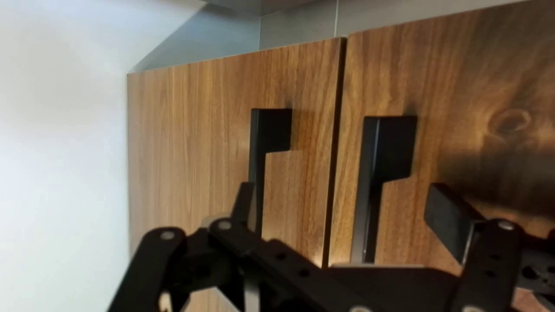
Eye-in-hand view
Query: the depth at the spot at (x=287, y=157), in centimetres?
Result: 26.8 centimetres
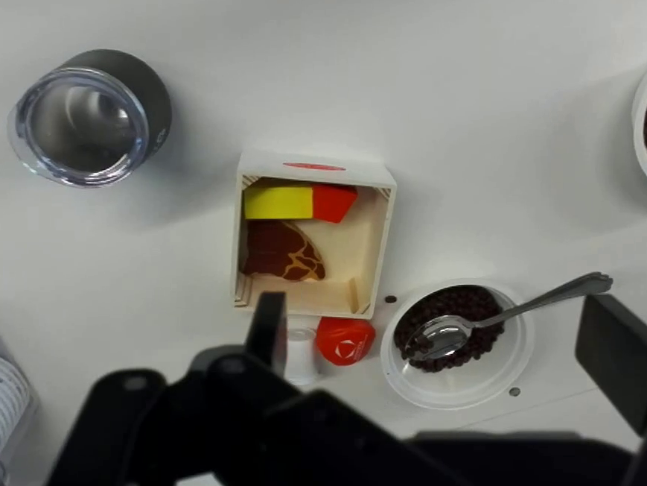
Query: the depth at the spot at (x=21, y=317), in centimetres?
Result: 56.6 centimetres
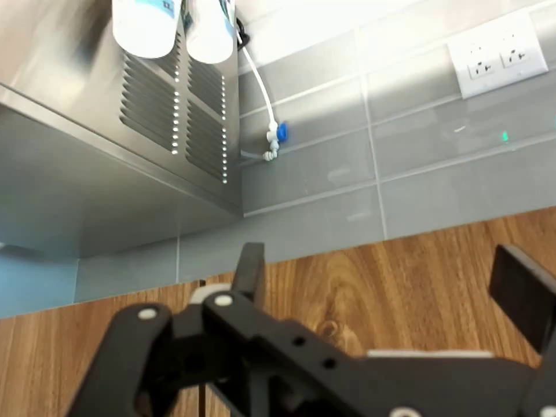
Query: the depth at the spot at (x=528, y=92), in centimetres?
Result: 55.9 centimetres
